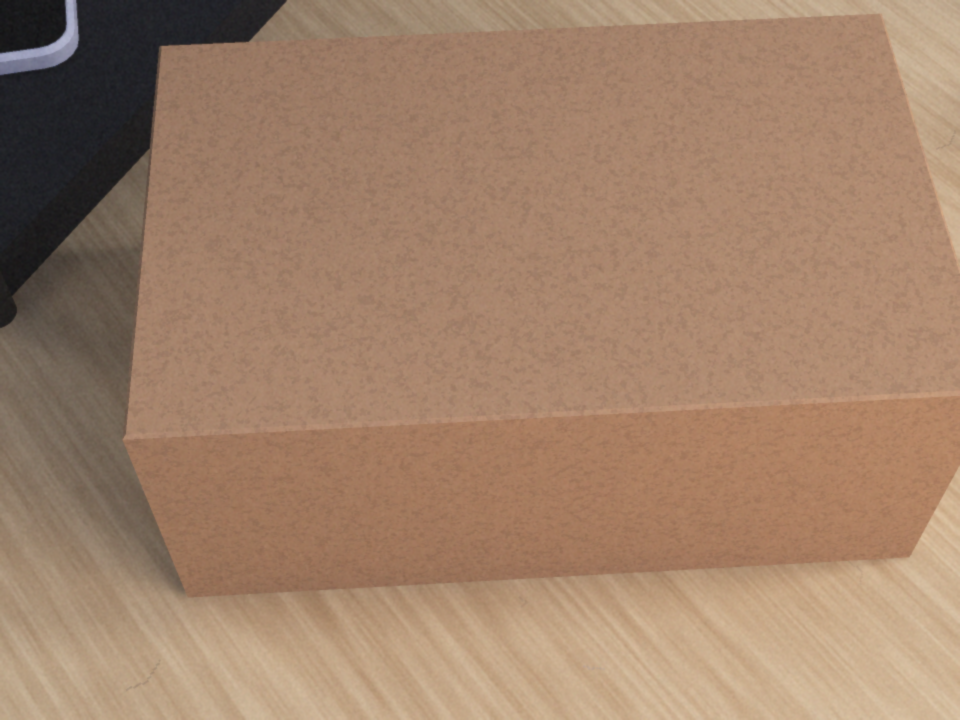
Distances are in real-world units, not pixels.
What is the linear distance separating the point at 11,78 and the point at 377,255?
17.8 cm

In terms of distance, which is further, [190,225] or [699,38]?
[699,38]

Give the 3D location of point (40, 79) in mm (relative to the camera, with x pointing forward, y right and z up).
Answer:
(437, -134, 85)

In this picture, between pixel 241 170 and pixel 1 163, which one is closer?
pixel 241 170

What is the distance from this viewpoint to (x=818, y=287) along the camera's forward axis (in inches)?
12.40

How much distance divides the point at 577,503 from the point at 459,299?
5.6 cm

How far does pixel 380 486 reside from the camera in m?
0.318

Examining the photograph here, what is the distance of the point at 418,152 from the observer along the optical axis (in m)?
0.338

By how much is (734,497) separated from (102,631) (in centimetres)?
15.8

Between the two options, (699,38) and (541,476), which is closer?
(541,476)

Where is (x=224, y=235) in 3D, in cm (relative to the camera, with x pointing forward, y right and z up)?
(32.4, -5.8, 2.8)

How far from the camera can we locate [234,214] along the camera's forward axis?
32.7cm

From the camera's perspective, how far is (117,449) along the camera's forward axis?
1.260 feet

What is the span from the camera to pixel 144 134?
43.8 cm

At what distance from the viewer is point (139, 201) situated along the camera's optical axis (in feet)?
1.418

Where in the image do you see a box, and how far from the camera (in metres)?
[540,306], 0.313 metres

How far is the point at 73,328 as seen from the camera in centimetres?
40.6

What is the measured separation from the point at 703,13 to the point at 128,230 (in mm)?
200
